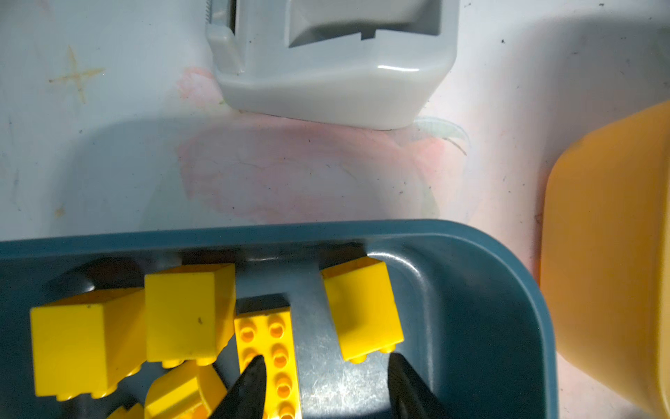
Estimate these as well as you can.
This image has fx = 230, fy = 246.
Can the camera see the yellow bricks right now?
yep
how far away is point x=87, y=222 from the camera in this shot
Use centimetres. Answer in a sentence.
It's about 13.7 cm away.
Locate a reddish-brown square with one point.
I can't spot any reddish-brown square.
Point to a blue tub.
x=471, y=239
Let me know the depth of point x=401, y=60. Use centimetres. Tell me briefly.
Maybe 10.0 cm.
